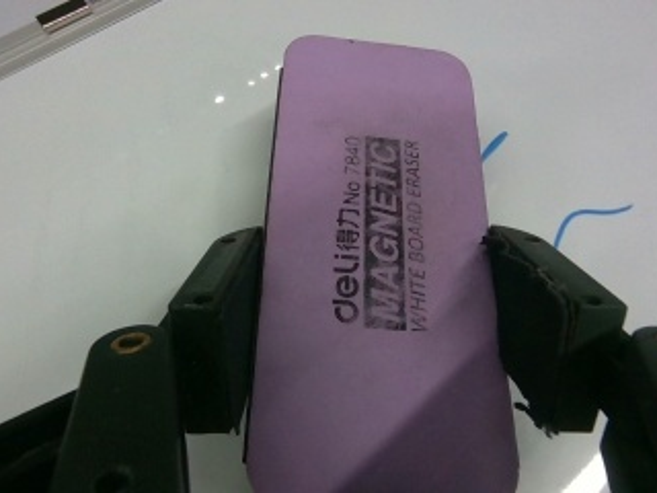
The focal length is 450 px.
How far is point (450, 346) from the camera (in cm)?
8.3
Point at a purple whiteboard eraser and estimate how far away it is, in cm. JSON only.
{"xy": [382, 418], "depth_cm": 7.7}
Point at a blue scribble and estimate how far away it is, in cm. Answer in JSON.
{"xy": [582, 210], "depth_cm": 13.5}
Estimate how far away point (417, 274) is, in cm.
8.7
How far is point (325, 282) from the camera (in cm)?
8.5
